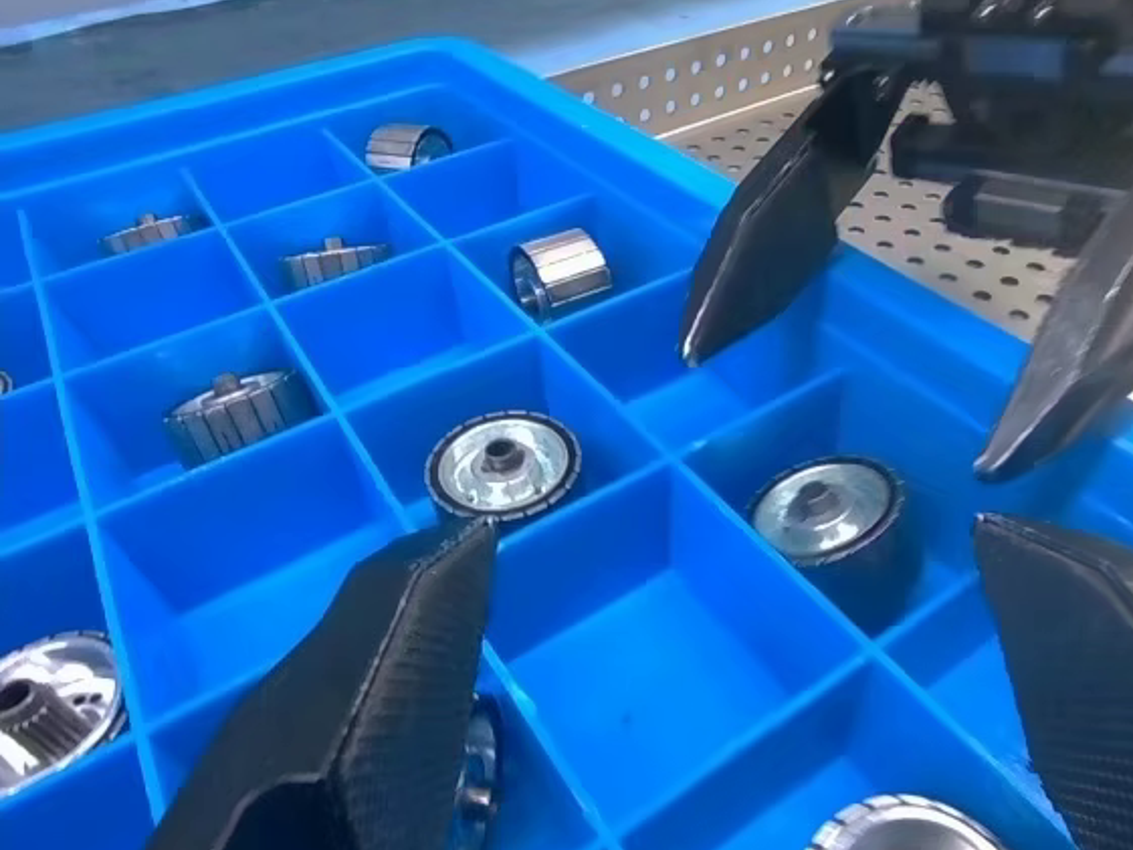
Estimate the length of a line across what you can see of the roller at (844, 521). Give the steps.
True span ~ 3.7 cm
Opposite edges: (790, 470), (911, 584)
Span in the image = sqrt((911 - 790)**2 + (584 - 470)**2) = 166 px
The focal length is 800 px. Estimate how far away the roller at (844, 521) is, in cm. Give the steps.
Distance = focal length * true span / span in the image = 800 * 3.7 / 166 = 17.8 cm
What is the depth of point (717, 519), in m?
0.165
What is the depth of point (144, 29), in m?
0.516
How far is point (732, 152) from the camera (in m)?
0.417
